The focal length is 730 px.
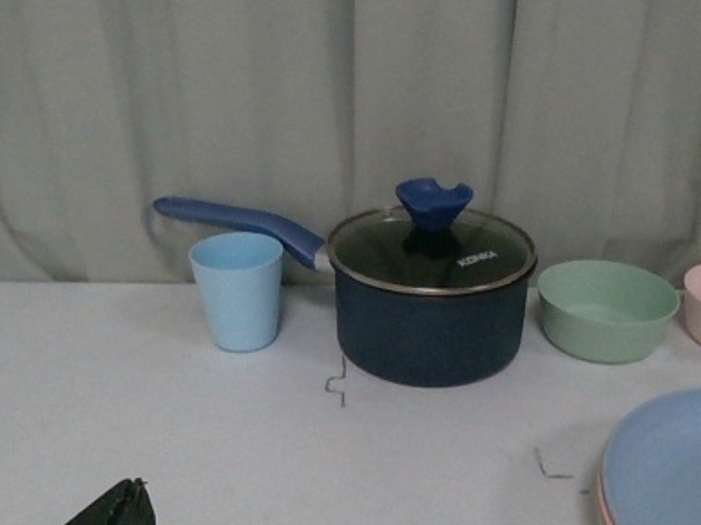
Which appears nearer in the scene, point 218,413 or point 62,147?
point 218,413

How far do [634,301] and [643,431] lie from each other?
0.20 m

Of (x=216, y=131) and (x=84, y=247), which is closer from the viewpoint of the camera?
(x=216, y=131)

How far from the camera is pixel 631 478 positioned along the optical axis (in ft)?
1.46

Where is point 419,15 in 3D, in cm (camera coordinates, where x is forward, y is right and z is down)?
(57.8, 5.4, -19.0)

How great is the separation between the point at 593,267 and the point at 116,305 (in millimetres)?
450

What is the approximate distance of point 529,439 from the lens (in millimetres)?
506

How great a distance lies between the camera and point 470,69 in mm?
597

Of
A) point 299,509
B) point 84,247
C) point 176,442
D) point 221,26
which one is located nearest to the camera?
point 299,509

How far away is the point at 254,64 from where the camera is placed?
60.8 cm

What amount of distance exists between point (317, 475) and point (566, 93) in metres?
0.36

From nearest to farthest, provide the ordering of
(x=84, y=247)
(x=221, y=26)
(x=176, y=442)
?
(x=176, y=442), (x=221, y=26), (x=84, y=247)

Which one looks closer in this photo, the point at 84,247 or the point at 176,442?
the point at 176,442

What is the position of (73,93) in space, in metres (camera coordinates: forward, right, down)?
(0.617, -0.229, -0.139)

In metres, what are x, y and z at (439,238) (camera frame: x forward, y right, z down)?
(0.592, 0.072, -0.019)

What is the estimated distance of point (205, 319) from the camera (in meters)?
0.67

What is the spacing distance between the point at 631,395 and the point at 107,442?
1.302 ft

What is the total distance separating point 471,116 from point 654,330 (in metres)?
0.23

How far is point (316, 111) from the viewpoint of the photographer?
627 mm

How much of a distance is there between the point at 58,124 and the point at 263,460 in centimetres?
34.5

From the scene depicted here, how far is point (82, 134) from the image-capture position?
635 mm

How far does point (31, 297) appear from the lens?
71.2cm

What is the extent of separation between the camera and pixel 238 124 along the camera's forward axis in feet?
2.07
